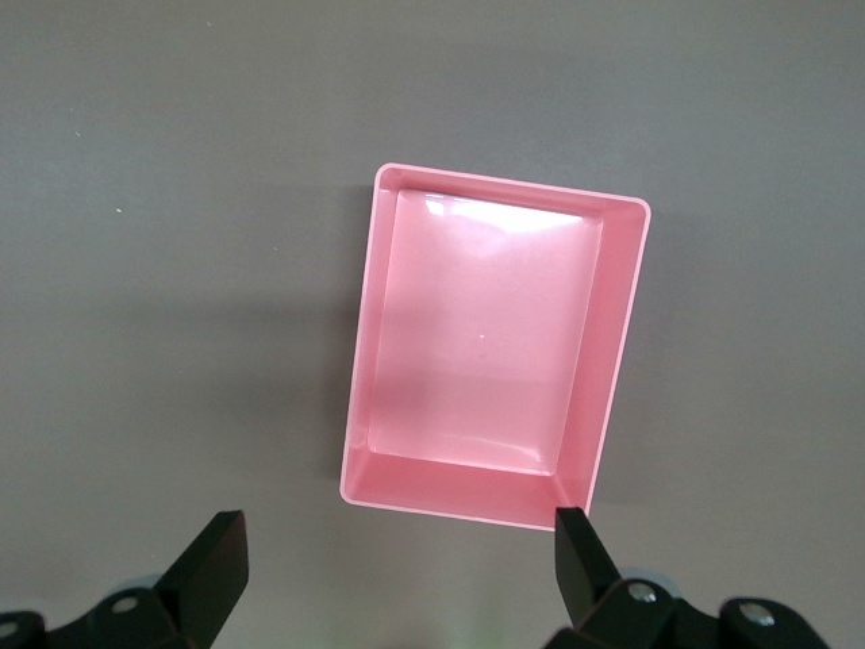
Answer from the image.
[request] What planar nudge makes the fingers point straight at the pink bin at (500, 283)?
A: 8.4 cm to the right, 5.9 cm down B: 8.4 cm to the left, 5.9 cm down C: 8.4 cm to the right, 5.9 cm up D: 8.4 cm to the left, 5.9 cm up
[reply] C: 8.4 cm to the right, 5.9 cm up
[request] How far should the end effector advance along its axis to be level with the pink bin at (500, 283)?
A: 26.3 cm B: 40.4 cm
[reply] B: 40.4 cm
